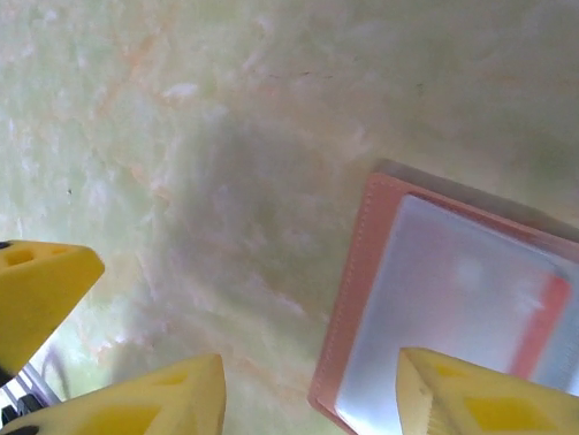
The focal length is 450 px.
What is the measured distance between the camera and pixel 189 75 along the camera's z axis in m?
0.229

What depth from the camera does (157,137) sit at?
252mm

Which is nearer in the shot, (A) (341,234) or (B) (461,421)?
(B) (461,421)

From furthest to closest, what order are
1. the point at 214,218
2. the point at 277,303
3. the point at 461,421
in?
the point at 214,218 > the point at 277,303 > the point at 461,421

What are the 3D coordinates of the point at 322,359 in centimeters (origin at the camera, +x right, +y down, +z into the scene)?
(1.4, 6.1, 19.4)

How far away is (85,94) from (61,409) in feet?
0.887

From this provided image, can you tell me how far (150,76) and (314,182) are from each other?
0.127m

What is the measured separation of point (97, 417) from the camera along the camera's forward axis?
0.238 ft

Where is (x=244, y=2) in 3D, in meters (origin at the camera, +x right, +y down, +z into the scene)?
(-0.020, -0.098, 0.199)

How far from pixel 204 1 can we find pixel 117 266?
0.173 meters

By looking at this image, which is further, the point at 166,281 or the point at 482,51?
the point at 166,281

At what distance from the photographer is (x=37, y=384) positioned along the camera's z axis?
404 mm

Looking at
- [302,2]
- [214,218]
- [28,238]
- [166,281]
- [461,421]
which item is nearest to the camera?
[461,421]

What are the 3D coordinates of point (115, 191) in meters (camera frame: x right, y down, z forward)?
(-0.110, -0.017, 0.286)

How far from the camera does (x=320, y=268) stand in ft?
0.622

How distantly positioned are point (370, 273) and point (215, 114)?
0.109m

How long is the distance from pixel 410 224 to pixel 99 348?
0.847 ft

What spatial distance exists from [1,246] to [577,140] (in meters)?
0.219

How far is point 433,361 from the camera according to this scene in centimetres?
8.3

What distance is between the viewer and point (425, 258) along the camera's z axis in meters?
0.153

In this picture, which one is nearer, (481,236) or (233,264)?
(481,236)

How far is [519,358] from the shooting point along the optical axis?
13.7 centimetres

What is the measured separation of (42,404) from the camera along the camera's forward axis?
401 millimetres
